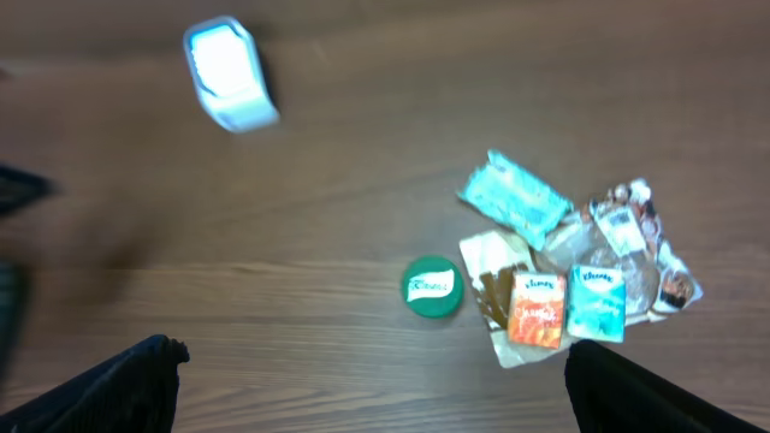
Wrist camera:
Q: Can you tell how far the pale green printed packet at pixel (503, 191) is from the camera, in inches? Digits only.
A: 18.8
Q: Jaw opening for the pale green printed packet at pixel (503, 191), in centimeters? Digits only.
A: 6.8
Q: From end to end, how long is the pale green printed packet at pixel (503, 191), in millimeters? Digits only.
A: 117
